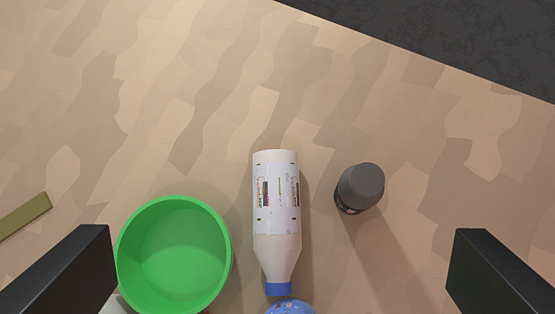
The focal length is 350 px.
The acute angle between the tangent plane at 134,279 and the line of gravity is 14 deg.
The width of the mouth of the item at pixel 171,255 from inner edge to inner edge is 128 millimetres.
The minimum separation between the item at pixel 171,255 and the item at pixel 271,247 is 24 millimetres.
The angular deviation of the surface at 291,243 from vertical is 50 deg.
